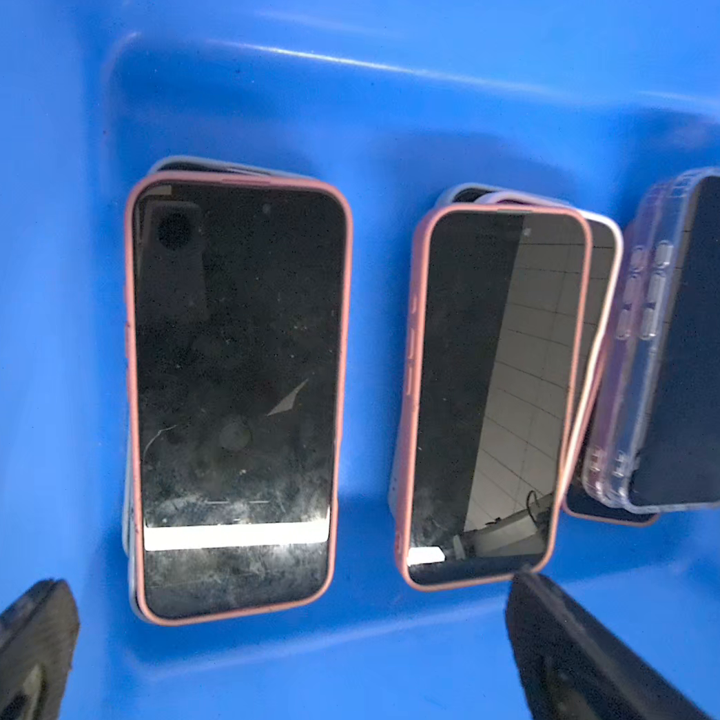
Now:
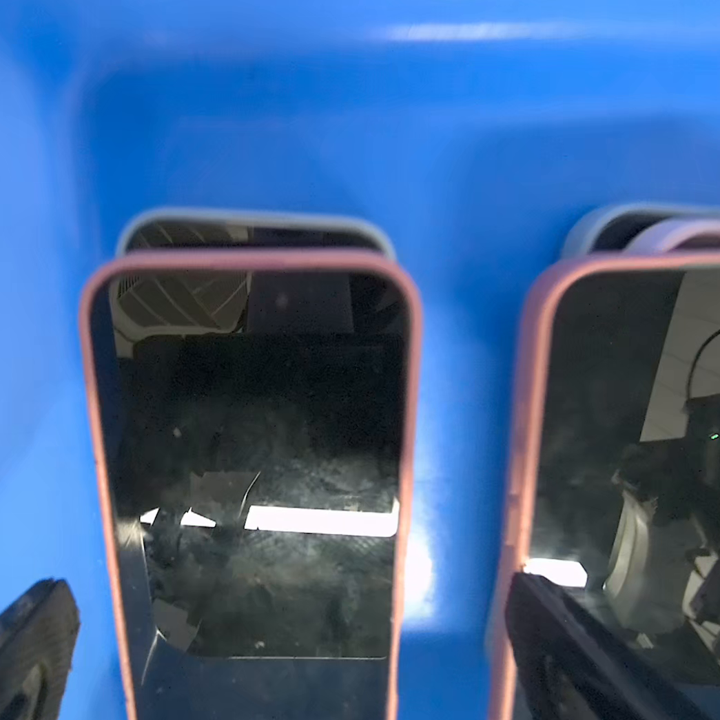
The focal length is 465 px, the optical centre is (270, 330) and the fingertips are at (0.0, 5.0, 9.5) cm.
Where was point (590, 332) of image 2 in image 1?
[451, 248]
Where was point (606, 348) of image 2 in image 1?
[459, 259]
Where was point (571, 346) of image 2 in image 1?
[440, 256]
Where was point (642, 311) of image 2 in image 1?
[478, 238]
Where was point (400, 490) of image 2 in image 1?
[339, 347]
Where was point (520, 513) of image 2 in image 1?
[414, 371]
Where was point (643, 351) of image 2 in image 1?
[479, 264]
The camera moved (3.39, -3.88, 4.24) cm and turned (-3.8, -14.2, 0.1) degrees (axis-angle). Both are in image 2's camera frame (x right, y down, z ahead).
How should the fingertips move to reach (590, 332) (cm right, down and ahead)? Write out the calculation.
In image 1: (451, 248)
Lens distortion: small
Without the rotation = (451, 248) rotated by (3.8, 14.2, -0.1) degrees = (605, 201)
Disparity in y = 201 - 332 = -131 px
Pixels from centre = 201 - 330 = -129 px
Depth = (focal length · move down - pixels from centre · move ahead) / disparity = (465 · (-3.88) - (-129) · 4.24) / (-131) = (-1804.2 - (-546.96)) / (-131) = -1257.24 / (-131) = 9.6 cm
Right of the camera = (x - centre x) · depth / focal length = (590 - 270) · 9.6 / 465 = 6.6 cm
Down from the camera = (y - centre y) · depth / focal length = (332 - 330) · 9.6 / 465 = 0.0 cm
From the fingertips = (right, down, depth) - fingertips = (6.6, 0.0, 9.6) - (0.0, 5.0, 9.5) = (6.6, -5.0, 0.1) cm
If I closed now, would that point be between the fingertips? no
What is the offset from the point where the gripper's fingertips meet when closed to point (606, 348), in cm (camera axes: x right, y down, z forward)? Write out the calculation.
In image 1: (459, 259)
Lens distortion: small
Without the rotation = (459, 259) rotated by (3.8, 14.2, -0.1) degrees = (616, 213)
Disparity in y = 213 - 348 = -135 px
Pixels from centre = 213 - 330 = -117 px
Depth = (focal length · move down - pixels from centre · move ahead) / disparity = (465 · (-3.88) - (-117) · 4.24) / (-135) = (-1804.2 - (-496.08)) / (-135) = -1308.12 / (-135) = 9.7 cm
Right of the camera = (x - centre x) · depth / focal length = (606 - 270) · 9.7 / 465 = 7.0 cm
Down from the camera = (y - centre y) · depth / focal length = (348 - 330) · 9.7 / 465 = 0.4 cm
From the fingertips = (right, down, depth) - fingertips = (7.0, 0.4, 9.7) - (0.0, 5.0, 9.5) = (7.0, -4.6, 0.2) cm
If I closed now, would that point be between the fingertips? no
